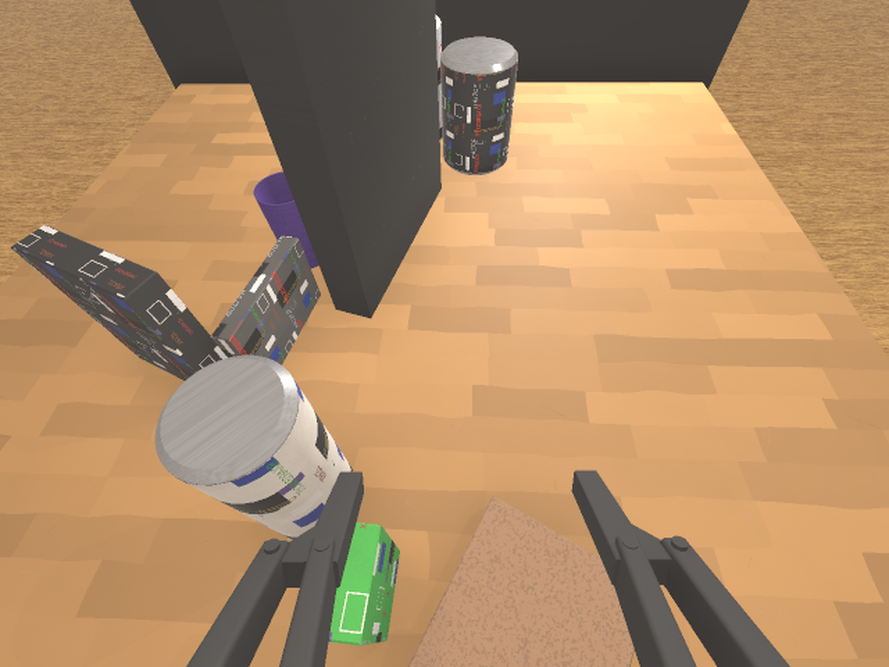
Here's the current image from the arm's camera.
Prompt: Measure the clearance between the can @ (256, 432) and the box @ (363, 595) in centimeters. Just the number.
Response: 1.8

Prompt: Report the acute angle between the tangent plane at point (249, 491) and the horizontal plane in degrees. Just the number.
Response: 90

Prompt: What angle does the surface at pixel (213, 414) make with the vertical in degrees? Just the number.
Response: 90

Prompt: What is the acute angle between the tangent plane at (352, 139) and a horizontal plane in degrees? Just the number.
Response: 90

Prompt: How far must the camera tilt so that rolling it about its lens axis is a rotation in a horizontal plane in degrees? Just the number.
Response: 35

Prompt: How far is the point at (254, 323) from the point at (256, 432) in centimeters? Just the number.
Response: 14.9

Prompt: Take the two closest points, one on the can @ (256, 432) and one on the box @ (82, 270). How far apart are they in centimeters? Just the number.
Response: 7.8

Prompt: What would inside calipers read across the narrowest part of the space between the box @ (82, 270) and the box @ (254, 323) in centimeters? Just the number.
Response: 0.5

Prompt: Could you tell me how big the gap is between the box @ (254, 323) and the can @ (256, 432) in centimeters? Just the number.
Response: 6.8

